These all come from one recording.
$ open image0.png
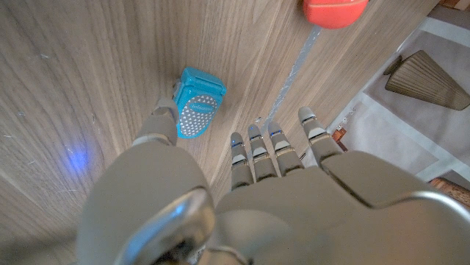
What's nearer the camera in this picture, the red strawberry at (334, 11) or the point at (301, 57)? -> red strawberry at (334, 11)
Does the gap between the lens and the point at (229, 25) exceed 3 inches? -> yes
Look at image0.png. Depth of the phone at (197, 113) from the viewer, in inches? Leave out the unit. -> 7.4
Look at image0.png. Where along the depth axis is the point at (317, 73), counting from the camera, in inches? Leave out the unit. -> 10.9
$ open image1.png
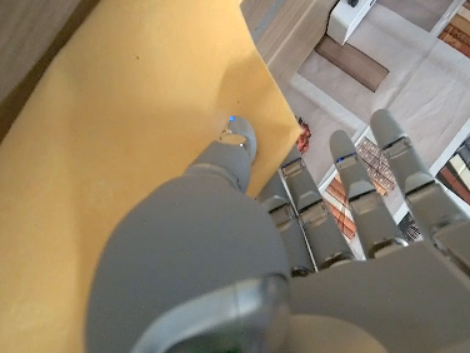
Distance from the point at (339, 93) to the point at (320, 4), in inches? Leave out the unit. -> 6.7
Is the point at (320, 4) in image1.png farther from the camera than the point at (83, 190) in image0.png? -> yes
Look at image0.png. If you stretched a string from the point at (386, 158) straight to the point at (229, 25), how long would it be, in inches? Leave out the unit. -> 16.0
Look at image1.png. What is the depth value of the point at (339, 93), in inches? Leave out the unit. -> 22.8
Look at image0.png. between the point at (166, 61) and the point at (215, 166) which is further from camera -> point at (215, 166)
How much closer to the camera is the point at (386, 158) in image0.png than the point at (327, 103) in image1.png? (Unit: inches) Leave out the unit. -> 9.3
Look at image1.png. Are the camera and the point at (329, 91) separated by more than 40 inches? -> no
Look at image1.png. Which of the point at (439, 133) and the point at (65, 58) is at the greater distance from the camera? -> point at (439, 133)
